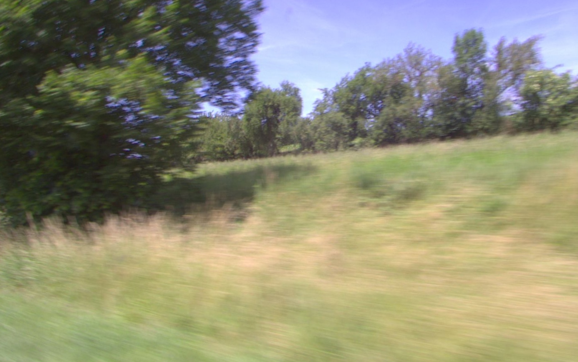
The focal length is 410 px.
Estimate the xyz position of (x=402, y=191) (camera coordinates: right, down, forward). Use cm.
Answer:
(255, 22, 898)

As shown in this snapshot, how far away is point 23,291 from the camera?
24.0 feet

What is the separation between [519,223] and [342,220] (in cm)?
327

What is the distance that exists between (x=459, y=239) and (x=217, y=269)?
138 inches

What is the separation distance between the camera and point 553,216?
6.13 m

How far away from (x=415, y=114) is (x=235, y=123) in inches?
861

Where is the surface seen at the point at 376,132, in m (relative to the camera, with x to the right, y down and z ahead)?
(7.01, -3.74, 32.36)

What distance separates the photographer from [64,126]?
9.16m

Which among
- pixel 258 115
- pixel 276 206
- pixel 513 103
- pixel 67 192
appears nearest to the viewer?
pixel 276 206

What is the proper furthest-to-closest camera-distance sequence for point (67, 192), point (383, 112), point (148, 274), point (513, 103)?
1. point (383, 112)
2. point (513, 103)
3. point (67, 192)
4. point (148, 274)

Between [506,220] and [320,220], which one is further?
[320,220]

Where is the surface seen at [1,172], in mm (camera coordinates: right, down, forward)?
(-9730, -249, 14925)

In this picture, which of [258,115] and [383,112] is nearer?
[383,112]

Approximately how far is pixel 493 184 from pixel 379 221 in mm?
2387

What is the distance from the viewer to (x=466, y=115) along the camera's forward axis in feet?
88.9

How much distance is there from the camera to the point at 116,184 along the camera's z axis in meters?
11.0

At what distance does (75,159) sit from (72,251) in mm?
4762

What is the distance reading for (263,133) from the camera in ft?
148

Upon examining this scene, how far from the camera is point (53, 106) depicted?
30.3 feet

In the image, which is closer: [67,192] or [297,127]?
[67,192]

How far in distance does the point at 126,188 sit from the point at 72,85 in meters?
3.15

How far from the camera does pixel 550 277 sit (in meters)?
5.10

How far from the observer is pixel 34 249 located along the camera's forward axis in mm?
8324
